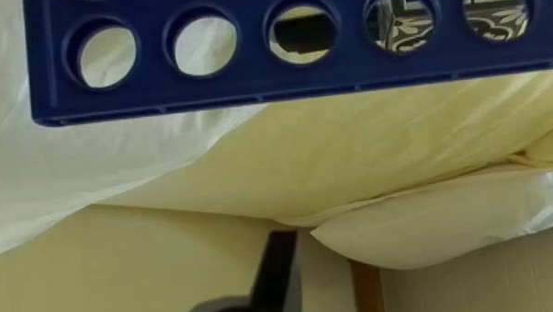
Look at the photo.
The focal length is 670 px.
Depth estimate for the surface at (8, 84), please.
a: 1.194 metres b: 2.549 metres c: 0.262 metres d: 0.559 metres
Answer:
d
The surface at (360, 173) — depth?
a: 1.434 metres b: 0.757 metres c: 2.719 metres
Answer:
a
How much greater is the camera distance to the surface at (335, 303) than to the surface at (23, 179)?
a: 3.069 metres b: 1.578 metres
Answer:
b
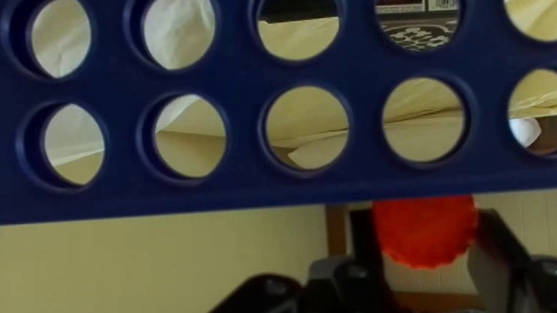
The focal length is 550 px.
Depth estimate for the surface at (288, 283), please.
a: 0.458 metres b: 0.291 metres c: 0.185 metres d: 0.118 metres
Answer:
d
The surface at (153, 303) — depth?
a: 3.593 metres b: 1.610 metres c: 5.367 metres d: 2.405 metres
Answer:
b
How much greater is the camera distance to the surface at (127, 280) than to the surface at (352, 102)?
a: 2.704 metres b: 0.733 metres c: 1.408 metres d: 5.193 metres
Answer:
c
